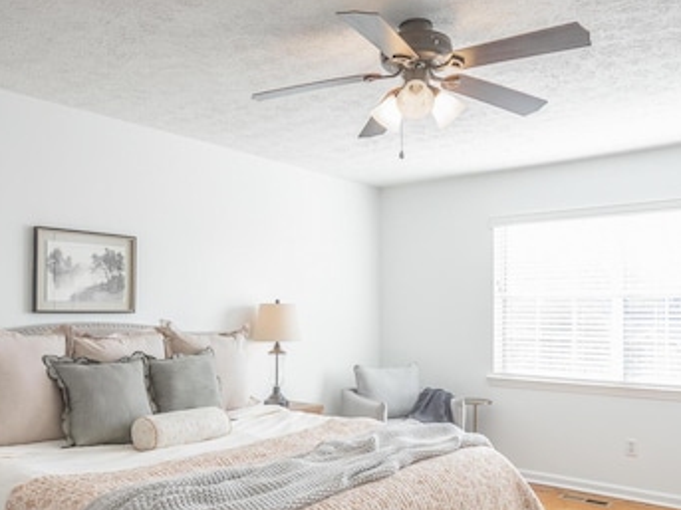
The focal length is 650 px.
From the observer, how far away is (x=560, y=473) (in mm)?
4836

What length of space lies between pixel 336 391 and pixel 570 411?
1816 mm

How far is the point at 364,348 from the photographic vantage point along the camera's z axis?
5686mm

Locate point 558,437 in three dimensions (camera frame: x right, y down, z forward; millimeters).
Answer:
(1640, 1385, 4861)

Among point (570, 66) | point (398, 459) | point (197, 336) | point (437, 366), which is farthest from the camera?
point (437, 366)

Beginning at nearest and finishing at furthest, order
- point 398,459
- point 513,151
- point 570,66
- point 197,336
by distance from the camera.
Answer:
1. point 398,459
2. point 570,66
3. point 197,336
4. point 513,151

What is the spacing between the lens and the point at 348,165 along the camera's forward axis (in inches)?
198

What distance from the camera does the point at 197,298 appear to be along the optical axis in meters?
4.25

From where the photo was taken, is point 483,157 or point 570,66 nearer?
point 570,66

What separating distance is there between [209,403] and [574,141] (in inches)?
114

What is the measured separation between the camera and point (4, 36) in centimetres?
270

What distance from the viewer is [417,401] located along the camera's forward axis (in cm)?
519

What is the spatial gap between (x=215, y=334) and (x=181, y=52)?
1796 millimetres

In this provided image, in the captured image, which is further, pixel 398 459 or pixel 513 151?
pixel 513 151

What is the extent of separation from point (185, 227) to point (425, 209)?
2287 millimetres

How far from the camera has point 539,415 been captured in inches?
195

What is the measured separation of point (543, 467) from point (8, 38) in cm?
445

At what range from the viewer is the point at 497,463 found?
9.20ft

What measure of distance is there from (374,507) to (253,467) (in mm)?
467

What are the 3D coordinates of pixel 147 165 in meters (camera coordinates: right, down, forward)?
(-1.19, -0.54, 4.00)

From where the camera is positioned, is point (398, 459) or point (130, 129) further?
point (130, 129)

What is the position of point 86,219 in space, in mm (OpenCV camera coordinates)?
(-1455, -198, 3662)

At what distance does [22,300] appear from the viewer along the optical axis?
3.34 meters
